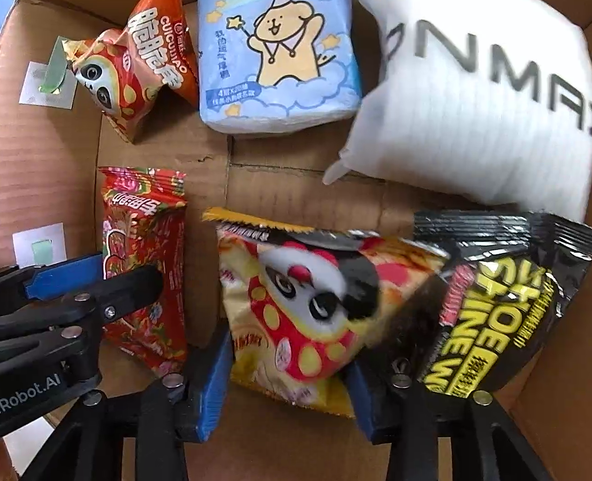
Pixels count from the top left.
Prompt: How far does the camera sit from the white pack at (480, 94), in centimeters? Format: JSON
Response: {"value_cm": 6}

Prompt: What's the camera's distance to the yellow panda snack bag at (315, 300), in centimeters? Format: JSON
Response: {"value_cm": 9}

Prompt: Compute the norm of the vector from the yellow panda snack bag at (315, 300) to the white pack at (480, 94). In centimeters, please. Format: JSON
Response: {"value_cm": 8}

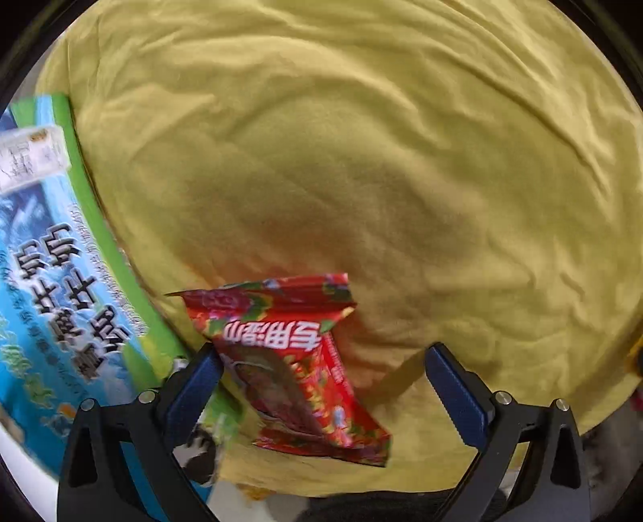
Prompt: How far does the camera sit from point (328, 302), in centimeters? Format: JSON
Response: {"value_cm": 9}

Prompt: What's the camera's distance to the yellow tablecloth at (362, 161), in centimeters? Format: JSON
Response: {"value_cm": 9}

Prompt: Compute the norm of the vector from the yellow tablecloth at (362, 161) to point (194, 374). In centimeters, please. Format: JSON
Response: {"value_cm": 11}

